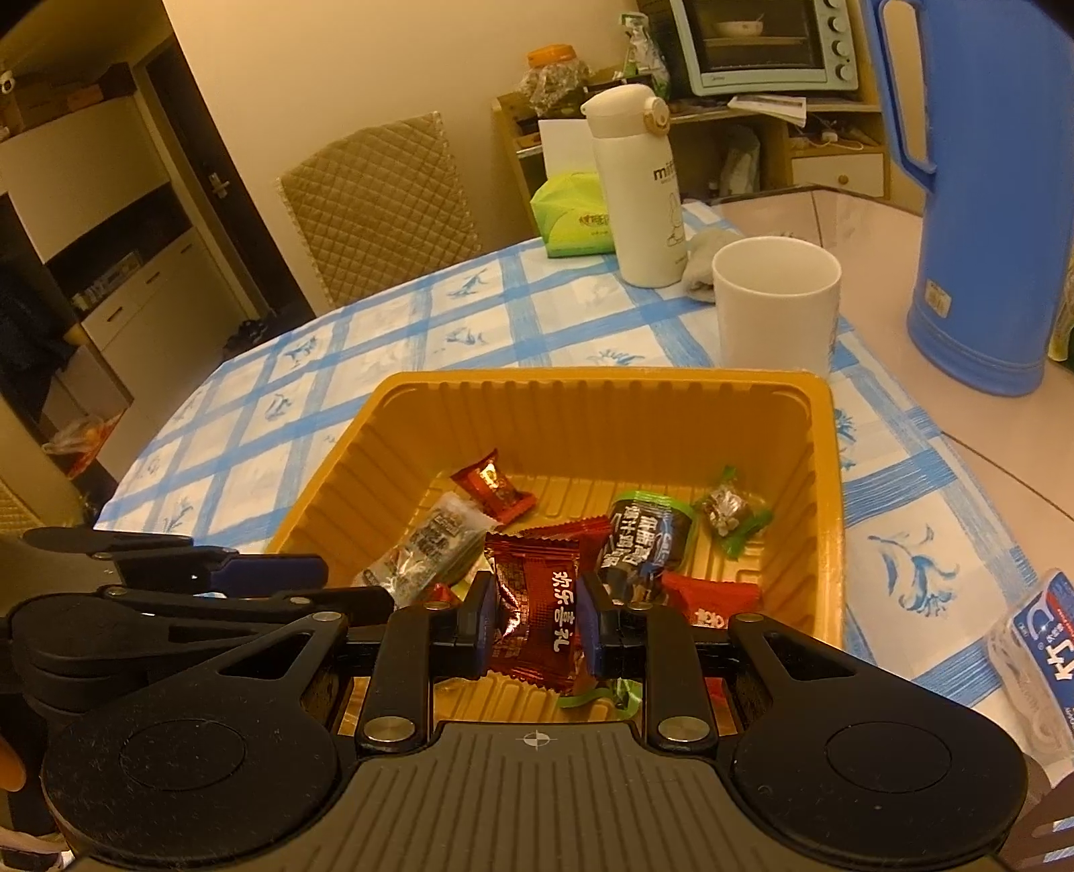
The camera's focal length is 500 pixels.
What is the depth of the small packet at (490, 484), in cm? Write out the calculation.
Physical size ≈ 4.3 cm
Opposite edges: (474, 463), (517, 517)
Size in pixels = √((517 - 474)² + (517 - 463)²) = 69 px
Depth = focal length · physical size / size in pixels = 500 · 4.3 / 69 = 31.2 cm
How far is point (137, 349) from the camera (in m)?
1.845
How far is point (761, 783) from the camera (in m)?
0.044
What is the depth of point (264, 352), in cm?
63.0
